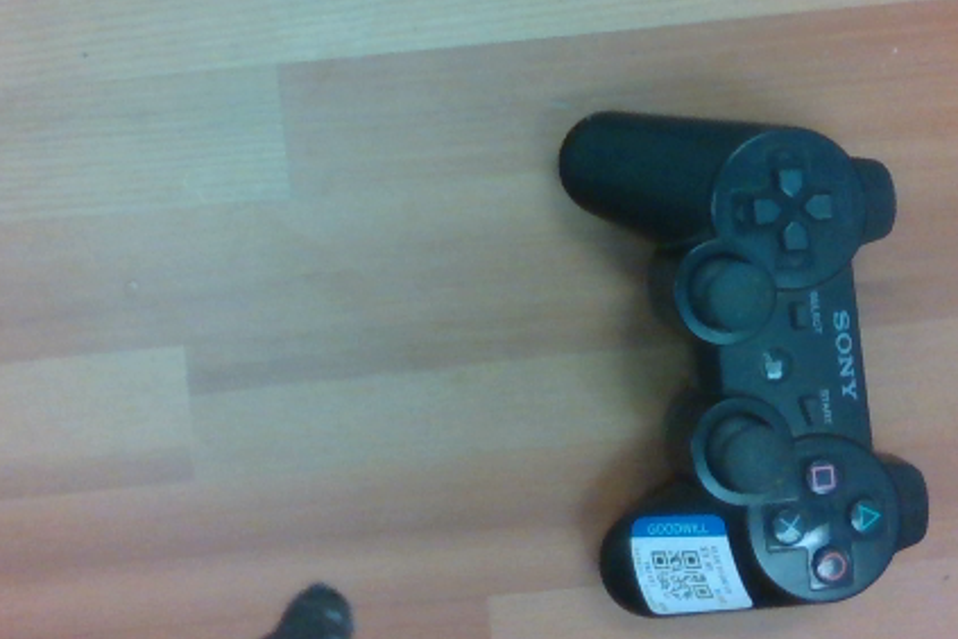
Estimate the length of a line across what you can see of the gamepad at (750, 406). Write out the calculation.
Physical span ≈ 13.4 cm
Edge pixels: (721, 124), (771, 606)
Span in pixels = √((771 − 721)² + (606 − 124)²) = 485 px
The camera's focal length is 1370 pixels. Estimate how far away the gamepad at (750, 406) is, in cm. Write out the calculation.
Distance = focal length × physical span ÷ span in pixels = 1370 × 13.4 ÷ 485 = 37.9 cm
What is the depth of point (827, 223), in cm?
38.8
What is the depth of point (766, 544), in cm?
37.6
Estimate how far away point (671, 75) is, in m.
0.43
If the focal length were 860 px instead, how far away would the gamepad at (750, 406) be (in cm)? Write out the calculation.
Distance = focal length × physical span ÷ span in pixels = 860 × 13.4 ÷ 485 = 23.8 cm
